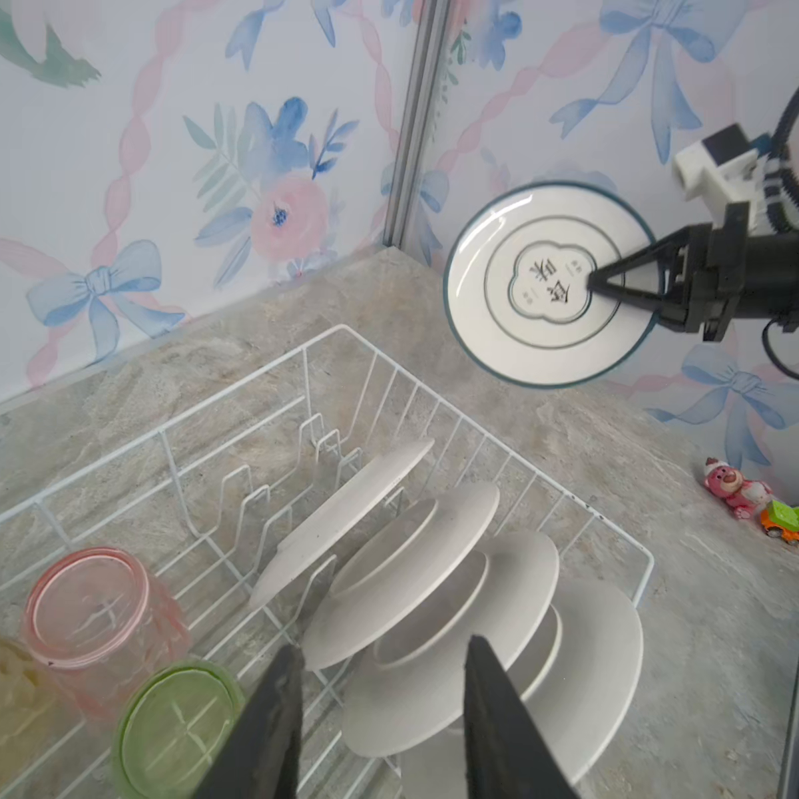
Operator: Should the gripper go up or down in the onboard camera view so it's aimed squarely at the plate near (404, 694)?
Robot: Looks like down.
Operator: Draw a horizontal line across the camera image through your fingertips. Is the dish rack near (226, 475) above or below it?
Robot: The dish rack near (226, 475) appears above the fingertips in the camera image.
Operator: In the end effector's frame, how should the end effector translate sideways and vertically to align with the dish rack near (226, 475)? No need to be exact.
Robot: Shift 143 mm to the left and 168 mm down.
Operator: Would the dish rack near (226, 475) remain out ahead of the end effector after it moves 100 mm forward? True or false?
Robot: True
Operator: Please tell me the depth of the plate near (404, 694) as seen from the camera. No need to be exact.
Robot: About 248 mm.
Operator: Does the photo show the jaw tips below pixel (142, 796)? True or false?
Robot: False.
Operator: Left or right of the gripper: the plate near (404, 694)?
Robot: The plate near (404, 694)? right.
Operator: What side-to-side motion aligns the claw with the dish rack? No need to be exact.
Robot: Best guess: 143 mm to the left.
